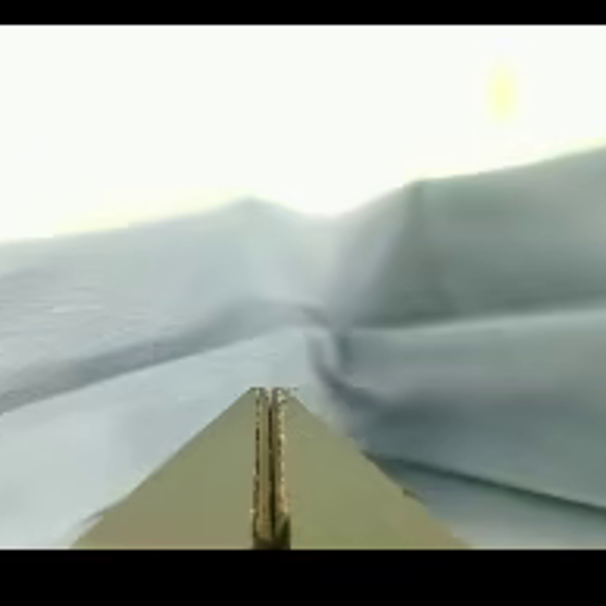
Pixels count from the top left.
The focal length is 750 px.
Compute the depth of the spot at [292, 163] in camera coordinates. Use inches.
11.5 in
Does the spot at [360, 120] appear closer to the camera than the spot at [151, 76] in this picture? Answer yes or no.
No
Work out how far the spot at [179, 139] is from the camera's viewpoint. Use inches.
9.9 in
